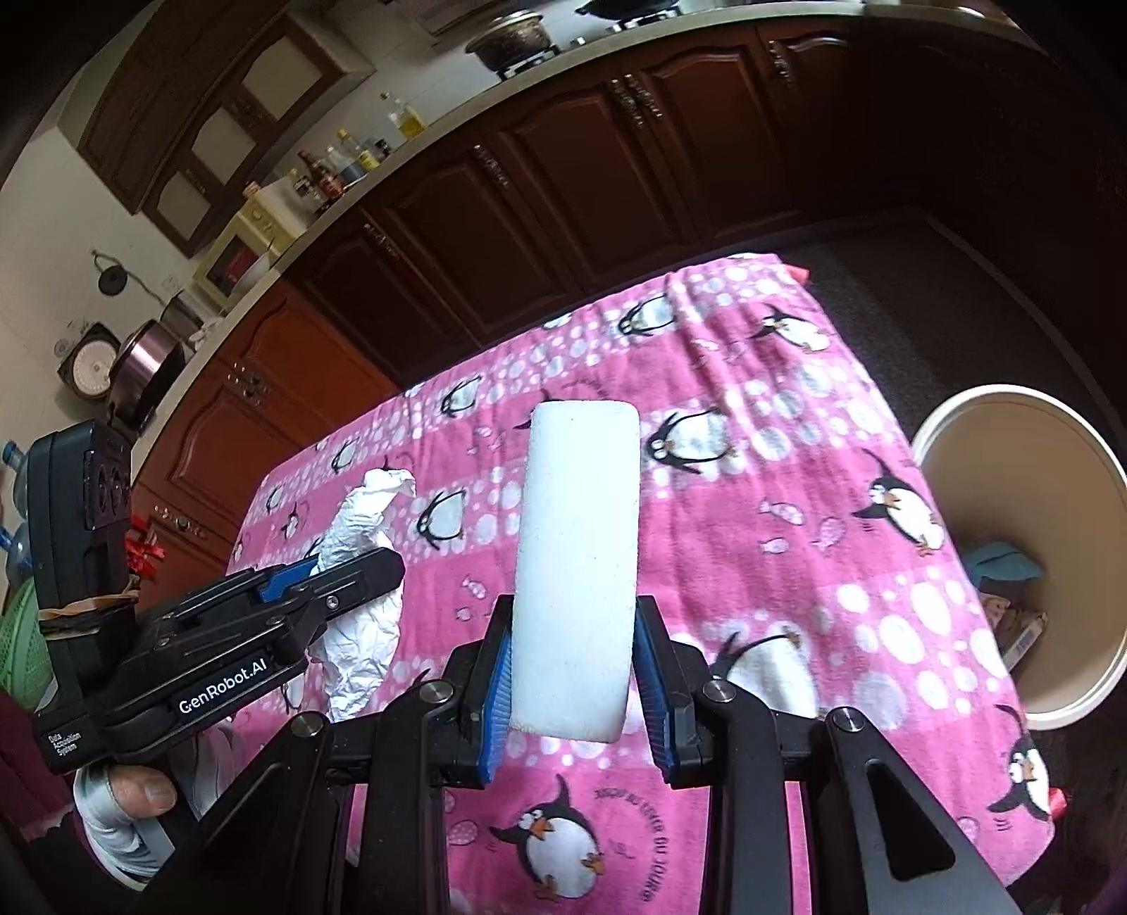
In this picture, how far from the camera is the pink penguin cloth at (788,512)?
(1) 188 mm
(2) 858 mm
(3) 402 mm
1
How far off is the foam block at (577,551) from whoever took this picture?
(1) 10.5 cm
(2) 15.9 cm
1
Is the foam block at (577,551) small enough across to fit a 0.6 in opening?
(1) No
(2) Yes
1
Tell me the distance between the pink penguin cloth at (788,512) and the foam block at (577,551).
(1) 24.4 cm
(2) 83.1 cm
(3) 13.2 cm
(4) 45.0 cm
3
